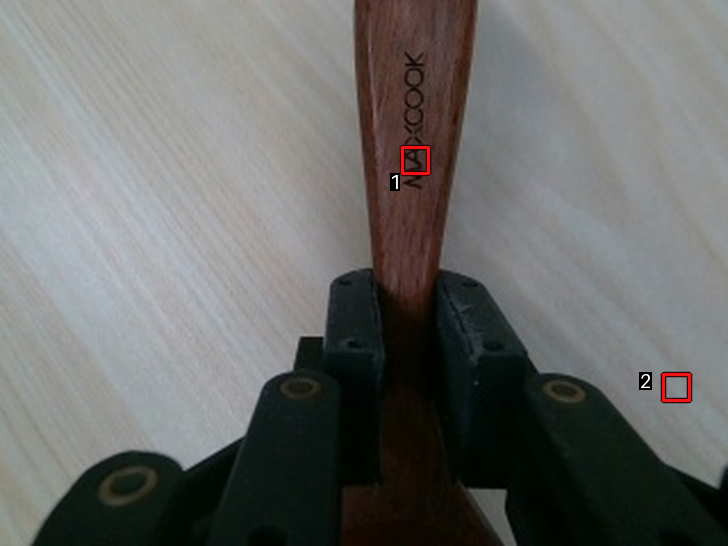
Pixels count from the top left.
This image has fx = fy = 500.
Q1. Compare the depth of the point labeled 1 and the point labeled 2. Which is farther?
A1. the point labeled 2

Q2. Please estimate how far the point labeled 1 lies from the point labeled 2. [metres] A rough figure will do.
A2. 0.10 meters

